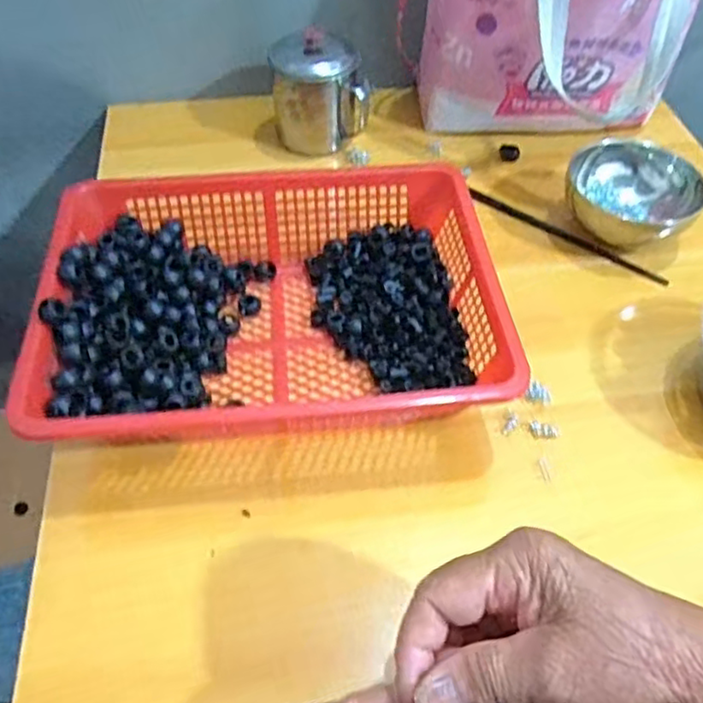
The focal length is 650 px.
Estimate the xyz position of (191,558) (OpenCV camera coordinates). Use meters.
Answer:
(-0.095, 0.123, 0.386)

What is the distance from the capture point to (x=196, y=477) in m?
0.42

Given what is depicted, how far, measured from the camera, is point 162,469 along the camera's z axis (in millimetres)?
426

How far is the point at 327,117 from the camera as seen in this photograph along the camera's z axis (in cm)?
61.2

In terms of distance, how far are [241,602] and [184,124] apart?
19.77 inches

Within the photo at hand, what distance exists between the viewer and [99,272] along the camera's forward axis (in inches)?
17.61

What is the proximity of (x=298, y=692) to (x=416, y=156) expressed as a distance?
47.6cm

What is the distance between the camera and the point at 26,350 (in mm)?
391

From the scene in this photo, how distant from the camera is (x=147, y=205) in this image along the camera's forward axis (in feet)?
1.65

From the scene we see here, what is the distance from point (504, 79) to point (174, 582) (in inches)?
19.90

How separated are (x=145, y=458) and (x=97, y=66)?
0.46 m

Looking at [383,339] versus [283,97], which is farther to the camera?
[283,97]

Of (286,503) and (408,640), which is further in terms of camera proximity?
(286,503)

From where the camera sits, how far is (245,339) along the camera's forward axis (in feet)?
1.62

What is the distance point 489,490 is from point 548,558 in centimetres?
15.9

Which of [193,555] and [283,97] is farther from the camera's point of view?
[283,97]

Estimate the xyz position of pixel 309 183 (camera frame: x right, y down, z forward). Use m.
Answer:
(-0.033, -0.131, 0.508)

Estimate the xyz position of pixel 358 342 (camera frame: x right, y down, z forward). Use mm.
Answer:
(5, -7, 481)

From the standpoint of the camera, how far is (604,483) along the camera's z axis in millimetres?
424

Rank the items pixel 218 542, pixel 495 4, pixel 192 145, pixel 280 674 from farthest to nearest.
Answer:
pixel 192 145 > pixel 495 4 > pixel 218 542 > pixel 280 674

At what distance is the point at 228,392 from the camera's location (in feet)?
1.52

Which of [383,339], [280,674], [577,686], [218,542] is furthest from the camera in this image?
[383,339]

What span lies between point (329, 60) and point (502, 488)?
16.30 inches
